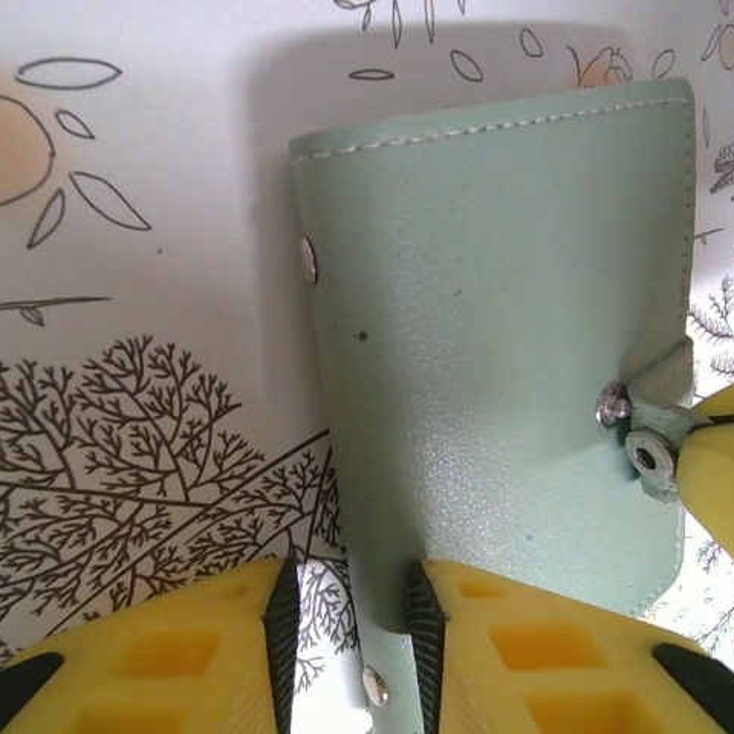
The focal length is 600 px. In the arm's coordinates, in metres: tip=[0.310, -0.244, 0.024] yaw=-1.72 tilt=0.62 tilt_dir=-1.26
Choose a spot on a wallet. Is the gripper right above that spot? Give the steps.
Wallet: pixel (493, 306)
Going straight down, the gripper lands at: (356, 585)
Error right in the picture ≈ 0.018 m
Error up in the picture ≈ 0.043 m
Picture right, in the arm's axes = (cos(yaw), sin(yaw)) = (cos(-1.72), sin(-1.72)) = (-0.149, -0.989)
Picture up, in the arm's axes = (-sin(yaw), cos(yaw)) = (0.989, -0.149)
Move = error right × picture right + error up × picture up = 0.018 × (-0.149, -0.989) + 0.043 × (0.989, -0.149) = (0.040, -0.024) m
New position = tip + move = (0.310, -0.244) + (0.040, -0.024) = (0.350, -0.268) m
Distance to move = √(0.040² + (-0.024)²) = 0.047 m
Lined up (within 0.02 m)? 0.047 ≥ 0.02, so no
